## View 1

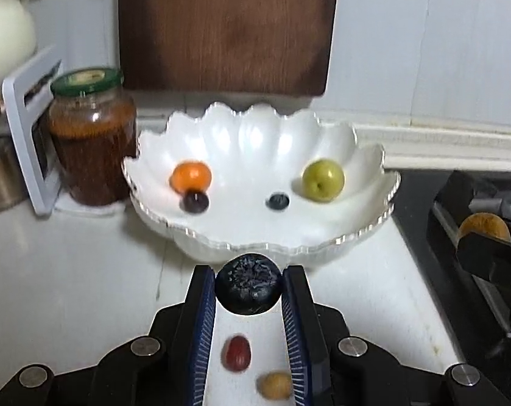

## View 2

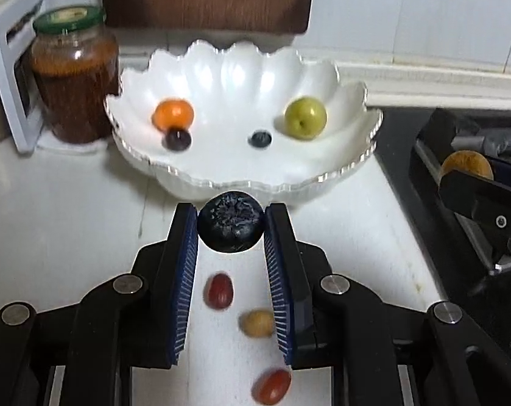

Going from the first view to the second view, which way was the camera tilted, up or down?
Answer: down
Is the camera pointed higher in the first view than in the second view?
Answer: yes
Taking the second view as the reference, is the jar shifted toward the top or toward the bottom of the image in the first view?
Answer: toward the bottom
